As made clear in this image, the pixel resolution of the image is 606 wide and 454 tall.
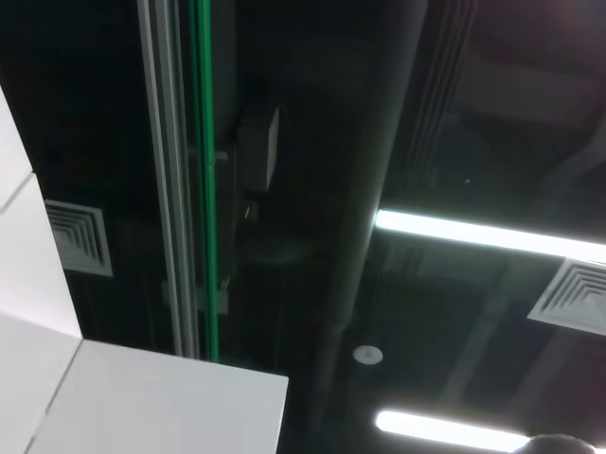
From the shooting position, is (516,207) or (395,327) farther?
(395,327)

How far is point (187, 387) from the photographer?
101.4 cm

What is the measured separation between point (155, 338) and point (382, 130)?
194.7cm

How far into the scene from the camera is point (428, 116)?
239.5 cm

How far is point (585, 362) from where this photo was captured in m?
3.67

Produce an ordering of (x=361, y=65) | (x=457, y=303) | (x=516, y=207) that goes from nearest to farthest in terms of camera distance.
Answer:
(x=361, y=65) → (x=516, y=207) → (x=457, y=303)

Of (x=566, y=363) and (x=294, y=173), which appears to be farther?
(x=566, y=363)

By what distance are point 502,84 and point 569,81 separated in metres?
0.25

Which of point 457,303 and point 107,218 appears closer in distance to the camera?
point 107,218

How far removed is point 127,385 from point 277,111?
1.59m

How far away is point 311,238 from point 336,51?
1.04 m

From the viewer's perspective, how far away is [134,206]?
266.9 centimetres

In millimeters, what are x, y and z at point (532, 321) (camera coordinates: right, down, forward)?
(1380, 536, 3406)

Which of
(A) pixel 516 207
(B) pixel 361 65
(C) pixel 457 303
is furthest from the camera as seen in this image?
(C) pixel 457 303

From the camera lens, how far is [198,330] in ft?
10.06

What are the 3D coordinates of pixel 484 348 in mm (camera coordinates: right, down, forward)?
(1188, 755, 3683)

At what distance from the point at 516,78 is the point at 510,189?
1.909 feet

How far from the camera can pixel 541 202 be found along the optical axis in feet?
8.77

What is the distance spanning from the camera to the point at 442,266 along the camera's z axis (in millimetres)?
3110

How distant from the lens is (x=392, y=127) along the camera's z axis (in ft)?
7.81

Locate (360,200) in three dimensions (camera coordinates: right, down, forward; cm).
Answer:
(29.0, -13.2, 263.4)

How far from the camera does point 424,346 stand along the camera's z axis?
3.77 meters

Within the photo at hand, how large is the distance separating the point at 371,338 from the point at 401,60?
2.08 meters
